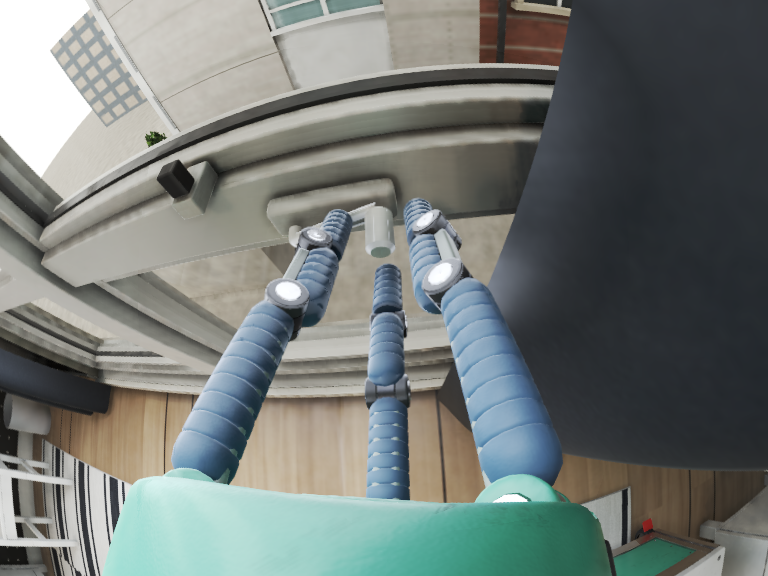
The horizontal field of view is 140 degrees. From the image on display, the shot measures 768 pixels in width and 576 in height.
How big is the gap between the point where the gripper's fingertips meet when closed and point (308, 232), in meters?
0.046

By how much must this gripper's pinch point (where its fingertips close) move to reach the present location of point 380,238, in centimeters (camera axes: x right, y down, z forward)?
(0.0, -0.4, -0.3)

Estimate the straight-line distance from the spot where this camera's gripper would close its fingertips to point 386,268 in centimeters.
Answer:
1.9

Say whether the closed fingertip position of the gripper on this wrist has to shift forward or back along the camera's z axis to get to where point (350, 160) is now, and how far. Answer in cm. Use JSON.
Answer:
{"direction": "forward", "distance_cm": 1.9}

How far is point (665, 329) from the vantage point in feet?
0.200

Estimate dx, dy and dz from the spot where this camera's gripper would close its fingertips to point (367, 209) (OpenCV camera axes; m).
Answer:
(-0.008, -0.024, 0.013)

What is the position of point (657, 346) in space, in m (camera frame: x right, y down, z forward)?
(0.080, 0.017, 0.066)

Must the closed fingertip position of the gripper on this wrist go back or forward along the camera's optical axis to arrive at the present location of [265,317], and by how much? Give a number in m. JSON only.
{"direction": "back", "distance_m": 0.078}

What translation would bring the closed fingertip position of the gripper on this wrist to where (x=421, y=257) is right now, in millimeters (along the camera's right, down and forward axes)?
(15, 11, -54)

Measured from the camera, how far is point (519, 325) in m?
0.146

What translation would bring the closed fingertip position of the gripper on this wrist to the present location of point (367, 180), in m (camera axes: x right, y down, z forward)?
(-0.009, -0.050, 0.036)

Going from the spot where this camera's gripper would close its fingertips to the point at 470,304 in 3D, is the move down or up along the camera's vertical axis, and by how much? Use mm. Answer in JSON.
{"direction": "down", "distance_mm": 26}

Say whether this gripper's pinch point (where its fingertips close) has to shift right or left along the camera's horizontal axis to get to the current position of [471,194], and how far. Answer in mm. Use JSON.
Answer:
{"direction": "right", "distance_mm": 66}

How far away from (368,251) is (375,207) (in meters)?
0.026

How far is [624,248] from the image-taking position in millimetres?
65

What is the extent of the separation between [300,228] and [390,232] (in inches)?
2.82

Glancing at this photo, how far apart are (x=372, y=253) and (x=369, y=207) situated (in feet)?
0.098

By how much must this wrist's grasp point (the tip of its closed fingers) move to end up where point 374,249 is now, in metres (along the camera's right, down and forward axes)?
(-0.003, 0.001, -0.001)

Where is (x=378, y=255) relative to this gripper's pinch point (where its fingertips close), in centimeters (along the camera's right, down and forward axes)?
(-0.1, 0.4, 0.5)

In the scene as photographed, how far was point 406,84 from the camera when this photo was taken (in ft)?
0.562
